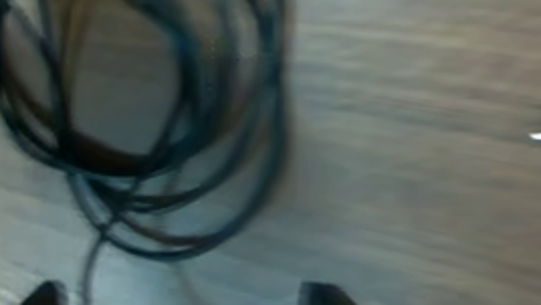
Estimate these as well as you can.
- From the viewpoint of this shot, is point (126,301) under 10 cm away?
(A) Yes (B) No
- B
- Is point (83,63) out past 60 cm from the camera?
(A) Yes (B) No
- B
- Work out which of point (112,239) and point (382,9) is closer to the camera.
(A) point (112,239) (B) point (382,9)
- B
- Point (126,301) from point (382,9), distance?
(A) 17 cm (B) 35 cm (C) 71 cm (D) 146 cm
- A
